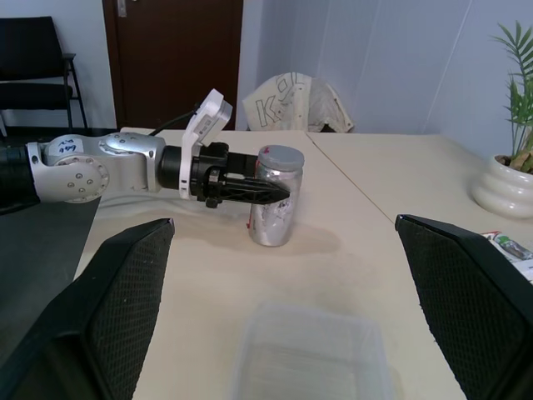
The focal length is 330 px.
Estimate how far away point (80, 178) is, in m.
0.322
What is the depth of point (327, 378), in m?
0.265
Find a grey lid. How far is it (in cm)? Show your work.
Position in the image: (276, 157)
Opposite edges: (259, 153), (303, 162)
Span in the image = √((303 − 259)² + (162 − 153)²) = 45 px
Actual span ≈ 5.0 cm
Depth = focal length × actual span / span in the image = 330 × 5.0 / 45 = 36.7 cm
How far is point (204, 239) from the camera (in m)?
0.402
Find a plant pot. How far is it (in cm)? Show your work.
Position in the image: (502, 191)
Opposite edges: (496, 213), (516, 170)
Span in the image = √((516 − 496)² + (213 − 170)²) = 47 px
Actual span ≈ 7.7 cm
Depth = focal length × actual span / span in the image = 330 × 7.7 / 47 = 54.1 cm
